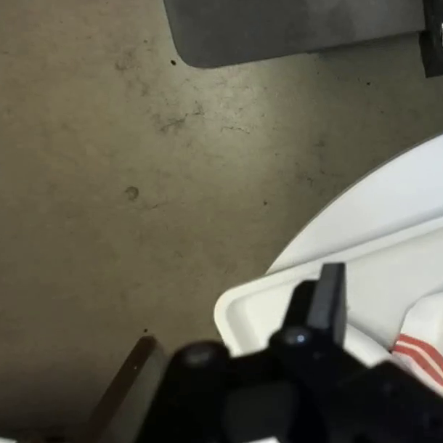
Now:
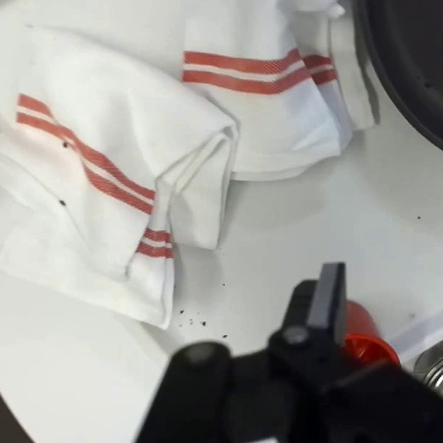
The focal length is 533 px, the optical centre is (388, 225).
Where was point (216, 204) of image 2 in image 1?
hidden
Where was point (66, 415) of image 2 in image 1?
out of view
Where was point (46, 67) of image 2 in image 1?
hidden
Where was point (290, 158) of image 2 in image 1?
out of view
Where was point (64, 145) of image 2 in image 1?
hidden
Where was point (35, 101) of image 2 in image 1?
hidden
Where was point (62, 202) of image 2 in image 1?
hidden
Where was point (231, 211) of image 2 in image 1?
hidden
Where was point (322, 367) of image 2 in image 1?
on the gripper
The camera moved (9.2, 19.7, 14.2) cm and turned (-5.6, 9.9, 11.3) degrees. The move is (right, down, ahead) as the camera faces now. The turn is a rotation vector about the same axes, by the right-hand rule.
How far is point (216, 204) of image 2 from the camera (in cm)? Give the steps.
In image 1: hidden, so can't triangulate
Estimated depth: about 44.3 cm
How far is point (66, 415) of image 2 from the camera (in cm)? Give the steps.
In image 1: out of view, so can't triangulate
Estimated depth: about 48.5 cm
